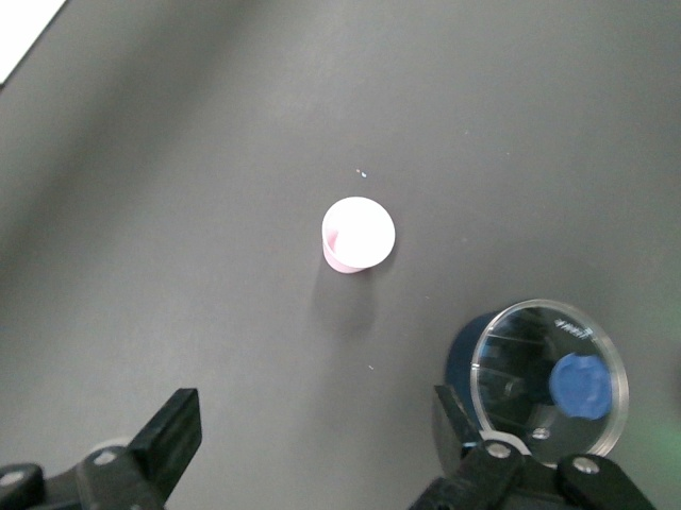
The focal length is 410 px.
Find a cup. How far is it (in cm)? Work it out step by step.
Pixel: (358, 228)
Endpoints: (356, 196), (360, 269)
Span in the image = √((360 - 356)² + (269 - 196)²) = 73 px
Actual span ≈ 7.9 cm
Depth = focal length × actual span / span in the image = 410 × 7.9 / 73 = 44.4 cm
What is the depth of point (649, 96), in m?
0.632
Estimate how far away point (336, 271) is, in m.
0.498
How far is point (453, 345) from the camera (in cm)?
49.4
